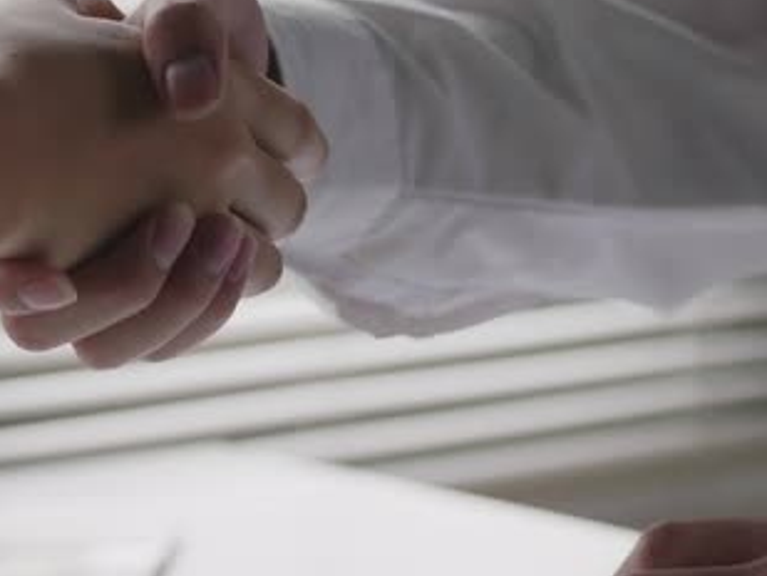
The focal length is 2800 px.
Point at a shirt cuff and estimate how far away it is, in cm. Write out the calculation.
Location: (343, 117)
Edges: (321, 1), (356, 242)
Apparent span = sqrt((356 - 321)^2 + (242 - 1)^2) = 244 px
Actual span ≈ 8.0 cm
Depth = focal length * actual span / apparent span = 2800 * 8.0 / 244 = 91.8 cm
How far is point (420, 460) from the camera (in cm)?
117.9
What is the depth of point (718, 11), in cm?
94.9
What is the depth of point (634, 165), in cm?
93.3
